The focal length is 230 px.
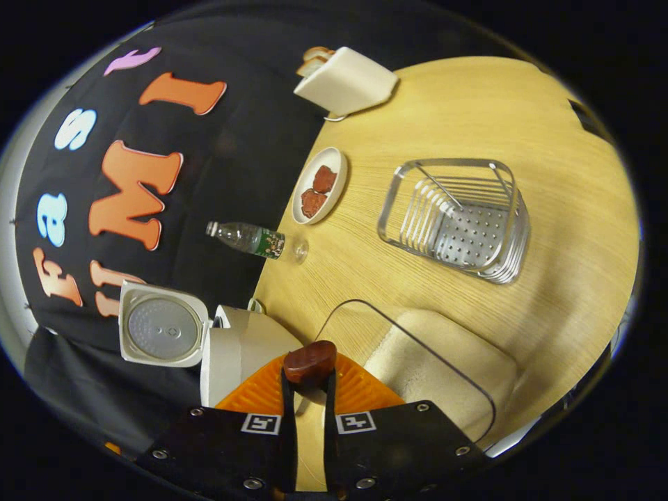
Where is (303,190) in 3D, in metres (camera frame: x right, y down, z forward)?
(-0.079, -0.180, 0.569)

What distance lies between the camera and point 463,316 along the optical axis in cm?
18.7

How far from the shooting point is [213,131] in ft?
1.776

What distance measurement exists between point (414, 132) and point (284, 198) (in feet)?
1.789

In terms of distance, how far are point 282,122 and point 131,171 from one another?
54.1 cm

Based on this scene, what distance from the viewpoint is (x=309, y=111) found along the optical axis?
2.150 ft

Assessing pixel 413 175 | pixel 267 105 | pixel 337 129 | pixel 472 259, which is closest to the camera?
pixel 472 259

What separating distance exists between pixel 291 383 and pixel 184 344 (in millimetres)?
497

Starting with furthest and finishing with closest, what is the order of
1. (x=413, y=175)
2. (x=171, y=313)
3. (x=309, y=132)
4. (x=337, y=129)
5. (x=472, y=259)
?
(x=309, y=132)
(x=337, y=129)
(x=171, y=313)
(x=413, y=175)
(x=472, y=259)

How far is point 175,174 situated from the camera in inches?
21.15

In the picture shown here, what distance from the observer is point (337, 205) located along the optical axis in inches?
17.29

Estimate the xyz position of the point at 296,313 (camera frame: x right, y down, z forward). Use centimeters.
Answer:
(-7.8, 15.4, 46.3)

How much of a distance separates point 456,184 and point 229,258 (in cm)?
73.1

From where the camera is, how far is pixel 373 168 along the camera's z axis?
0.368 m

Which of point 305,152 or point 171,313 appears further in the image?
point 305,152

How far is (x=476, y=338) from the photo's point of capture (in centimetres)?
16.1

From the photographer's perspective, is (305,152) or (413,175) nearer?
(413,175)

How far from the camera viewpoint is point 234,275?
76.2 centimetres

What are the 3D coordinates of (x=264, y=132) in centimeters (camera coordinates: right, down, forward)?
(-21.5, -44.5, 62.2)

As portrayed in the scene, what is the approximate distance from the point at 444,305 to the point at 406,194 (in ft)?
0.564

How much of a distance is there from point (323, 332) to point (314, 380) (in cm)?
27.5

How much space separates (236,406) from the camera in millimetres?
69

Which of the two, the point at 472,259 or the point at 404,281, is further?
the point at 404,281
